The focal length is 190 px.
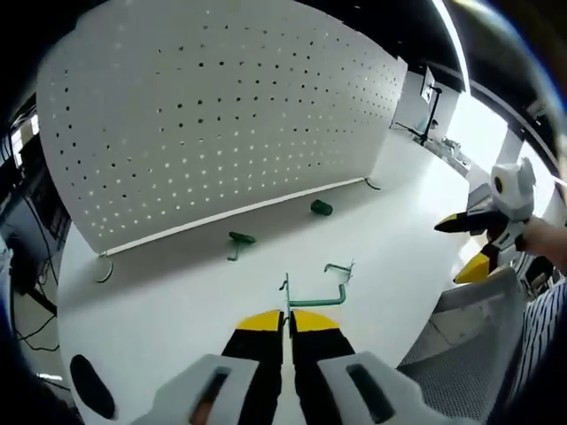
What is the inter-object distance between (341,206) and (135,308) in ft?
1.438

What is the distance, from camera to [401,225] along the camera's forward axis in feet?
1.297

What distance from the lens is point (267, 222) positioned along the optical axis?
340mm

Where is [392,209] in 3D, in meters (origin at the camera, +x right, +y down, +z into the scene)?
(0.284, -0.032, 0.437)

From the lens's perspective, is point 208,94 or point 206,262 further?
point 206,262

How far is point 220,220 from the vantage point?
327mm

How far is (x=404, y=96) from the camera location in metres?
3.455

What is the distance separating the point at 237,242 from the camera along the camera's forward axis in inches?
11.73

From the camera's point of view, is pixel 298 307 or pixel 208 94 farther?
pixel 298 307

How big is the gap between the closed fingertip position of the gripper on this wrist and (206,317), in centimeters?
14.5

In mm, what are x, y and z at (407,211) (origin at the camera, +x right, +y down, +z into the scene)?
(344, -29, 446)

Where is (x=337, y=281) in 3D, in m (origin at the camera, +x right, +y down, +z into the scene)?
(0.082, 0.092, 0.271)

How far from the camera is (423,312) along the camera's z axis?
0.763 ft

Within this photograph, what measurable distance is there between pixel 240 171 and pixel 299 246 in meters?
0.158

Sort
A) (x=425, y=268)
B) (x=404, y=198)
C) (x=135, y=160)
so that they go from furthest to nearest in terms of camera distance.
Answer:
(x=404, y=198) → (x=425, y=268) → (x=135, y=160)

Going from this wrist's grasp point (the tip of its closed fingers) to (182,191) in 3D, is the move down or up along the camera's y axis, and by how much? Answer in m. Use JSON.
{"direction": "up", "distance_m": 0.095}

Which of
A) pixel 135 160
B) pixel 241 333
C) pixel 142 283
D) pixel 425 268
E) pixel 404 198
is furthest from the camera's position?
pixel 404 198

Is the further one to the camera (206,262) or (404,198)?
(404,198)

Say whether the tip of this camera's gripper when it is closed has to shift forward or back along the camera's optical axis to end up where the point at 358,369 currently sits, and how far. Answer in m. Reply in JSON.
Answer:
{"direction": "back", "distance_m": 0.077}

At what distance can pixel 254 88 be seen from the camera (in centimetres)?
20.3

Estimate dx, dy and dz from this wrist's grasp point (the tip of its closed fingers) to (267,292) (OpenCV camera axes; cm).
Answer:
(-2.1, 4.7, 11.9)

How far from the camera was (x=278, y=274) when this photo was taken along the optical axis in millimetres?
268

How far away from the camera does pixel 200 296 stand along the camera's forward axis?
22.2cm

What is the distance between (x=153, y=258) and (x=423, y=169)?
3.815 ft

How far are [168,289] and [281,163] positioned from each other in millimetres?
277

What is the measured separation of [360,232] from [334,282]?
0.137 meters

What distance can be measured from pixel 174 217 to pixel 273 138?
0.206 metres
